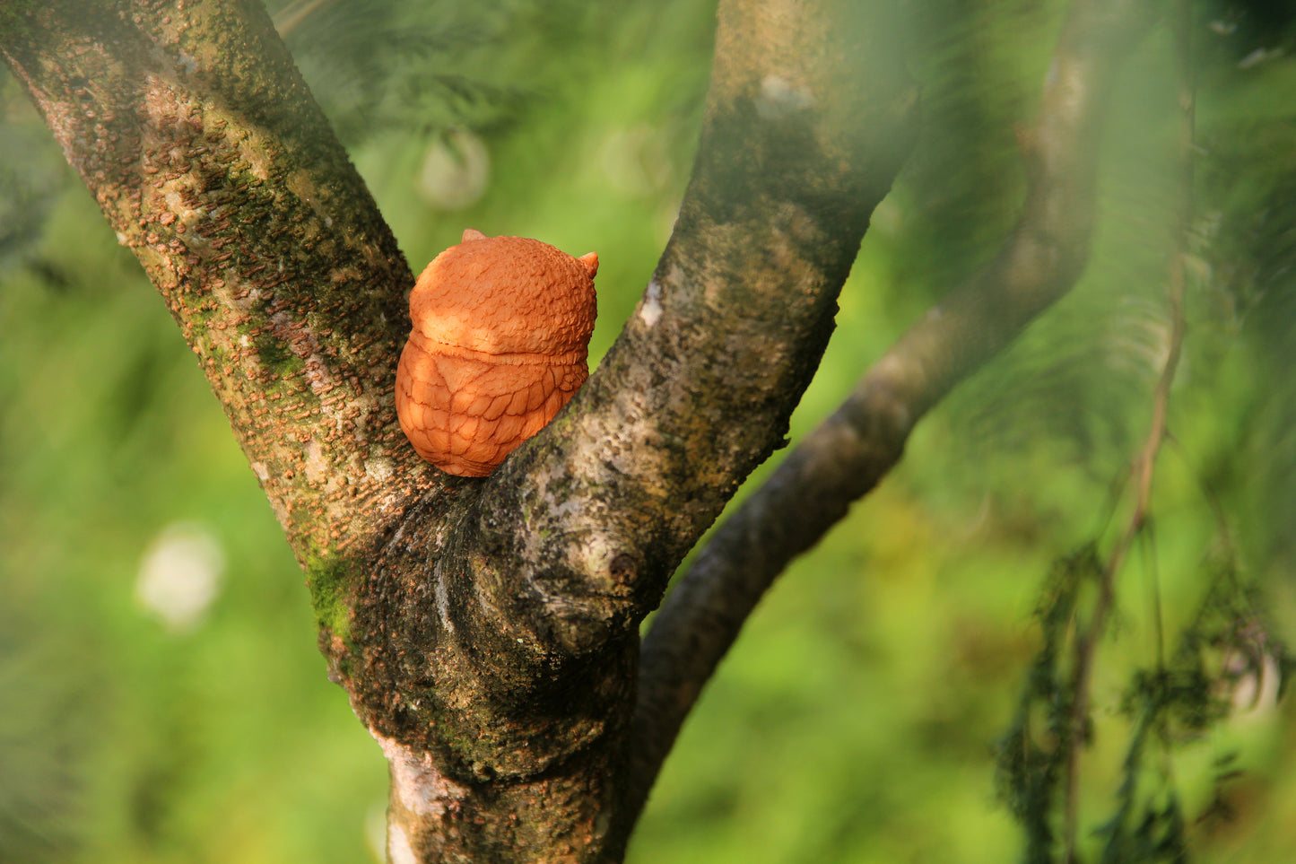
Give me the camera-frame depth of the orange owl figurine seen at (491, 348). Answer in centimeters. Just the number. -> 27.9
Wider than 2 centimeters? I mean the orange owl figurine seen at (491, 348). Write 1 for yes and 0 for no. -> 1
